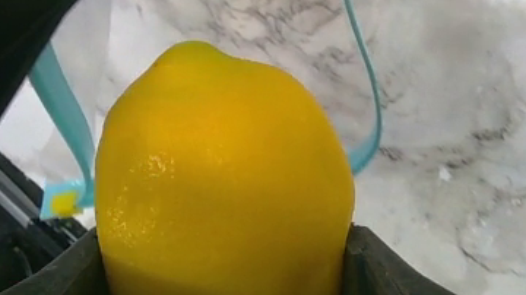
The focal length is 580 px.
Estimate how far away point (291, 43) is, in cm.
31.7
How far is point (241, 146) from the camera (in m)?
0.12
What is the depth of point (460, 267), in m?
0.28
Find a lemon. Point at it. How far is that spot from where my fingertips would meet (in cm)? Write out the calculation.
Where the fingertips would meet: pixel (239, 240), depth ≈ 14.9 cm
Lemon: pixel (225, 186), depth ≈ 11.6 cm
Forward = object depth - fingertip depth = 11.6 - 14.9 = -3.3 cm
Right of the fingertips ≈ -0.1 cm
Down from the fingertips ≈ -1.5 cm
Straight-line distance = √(forward² + right² + down²) = √((-3.3)² + (-0.1)² + (-1.5)²) = 3.6 cm
